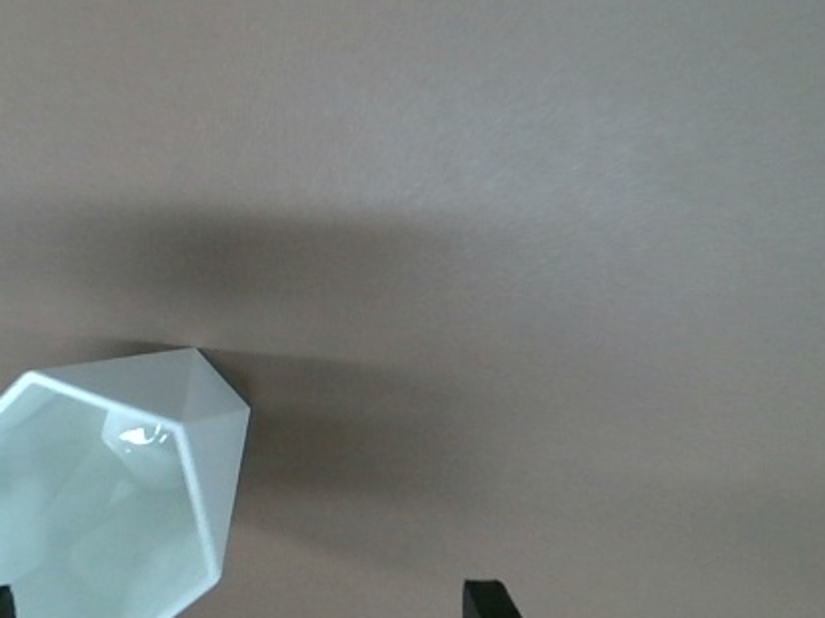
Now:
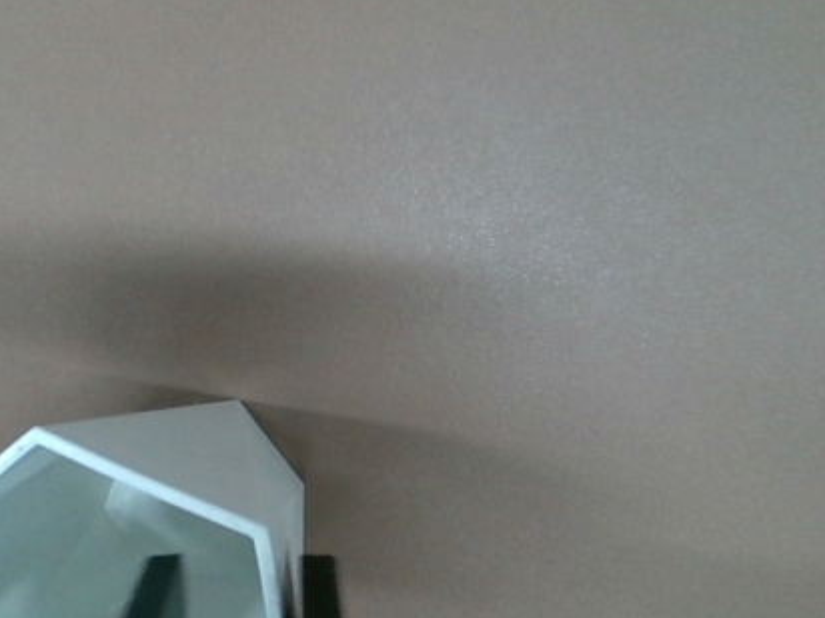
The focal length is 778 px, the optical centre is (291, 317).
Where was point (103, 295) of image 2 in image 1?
[97, 260]
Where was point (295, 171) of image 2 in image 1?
[247, 155]
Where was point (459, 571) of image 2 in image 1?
[387, 474]
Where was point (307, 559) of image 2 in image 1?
on the gripper
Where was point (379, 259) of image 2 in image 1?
[316, 225]
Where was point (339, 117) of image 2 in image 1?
[281, 110]
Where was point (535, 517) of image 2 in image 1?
[446, 430]
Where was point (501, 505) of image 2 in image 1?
[419, 421]
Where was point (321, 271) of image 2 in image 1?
[270, 236]
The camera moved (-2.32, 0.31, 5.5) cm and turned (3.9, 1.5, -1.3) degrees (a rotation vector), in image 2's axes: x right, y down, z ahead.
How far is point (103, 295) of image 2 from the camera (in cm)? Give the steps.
In image 1: (97, 260)
Lens distortion: small
Without the rotation = (97, 260) rotated by (-3.9, -1.5, 1.3) degrees = (77, 308)
Parallax in x = 77 − 103 = -26 px
Pixels from centre = 77 − 291 = -214 px
Depth = (focal length × move right − pixels from centre × move ahead) ÷ parallax = (778 × (-2.32) − (-214) × 5.5) ÷ (-26) = (-1804.96 − (-1177)) ÷ (-26) = -627.96 ÷ (-26) = 24.2 cm
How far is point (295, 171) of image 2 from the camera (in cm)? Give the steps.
In image 1: (247, 155)
Lens distortion: small
Without the rotation = (247, 155) rotated by (-3.9, -1.5, 1.3) degrees = (230, 208)
Parallax in x = 230 − 295 = -65 px
Pixels from centre = 230 − 291 = -61 px
Depth = (focal length × move right − pixels from centre × move ahead) ÷ parallax = (778 × (-2.32) − (-61) × 5.5) ÷ (-65) = (-1804.96 − (-335.5)) ÷ (-65) = -1469.46 ÷ (-65) = 22.6 cm
